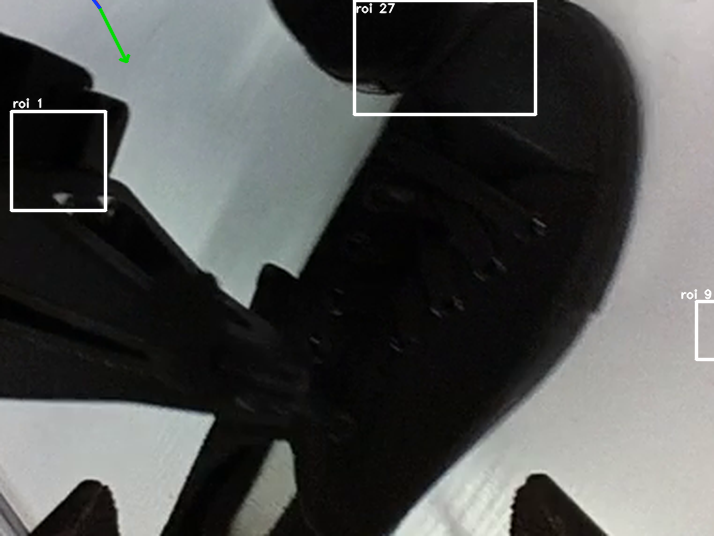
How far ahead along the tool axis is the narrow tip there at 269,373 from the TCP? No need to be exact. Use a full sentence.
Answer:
The remaining forward travel before the fingers are even with the narrow tip there at 269,373 is 4 cm.
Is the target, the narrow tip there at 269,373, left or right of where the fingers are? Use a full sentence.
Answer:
Relative to the gripper, the narrow tip there at 269,373 is on the left.
